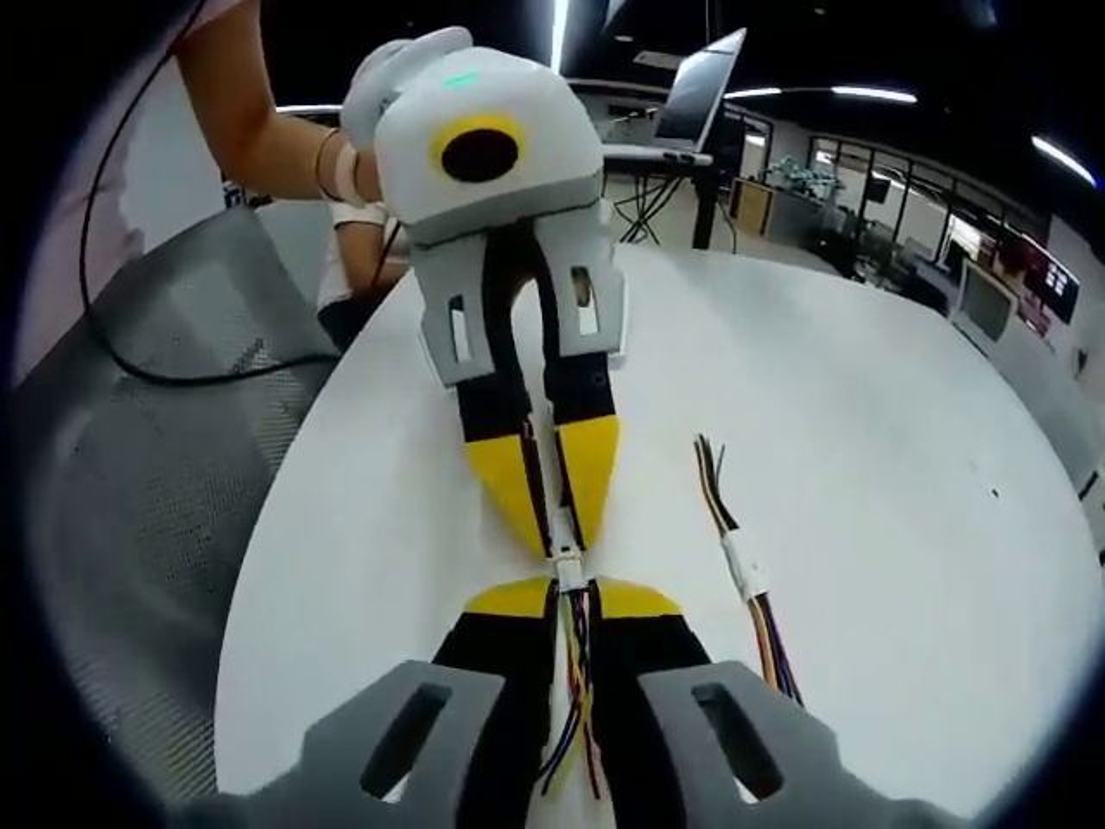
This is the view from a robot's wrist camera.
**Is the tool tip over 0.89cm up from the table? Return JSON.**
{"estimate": true}

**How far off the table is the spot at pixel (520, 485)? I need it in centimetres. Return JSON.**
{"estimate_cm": 4.5}

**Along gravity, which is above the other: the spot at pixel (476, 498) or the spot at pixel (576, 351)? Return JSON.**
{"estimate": "spot at pixel (576, 351)"}

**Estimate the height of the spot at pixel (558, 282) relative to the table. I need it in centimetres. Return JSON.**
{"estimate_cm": 9.7}

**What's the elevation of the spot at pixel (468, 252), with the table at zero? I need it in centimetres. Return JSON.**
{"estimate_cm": 10.6}

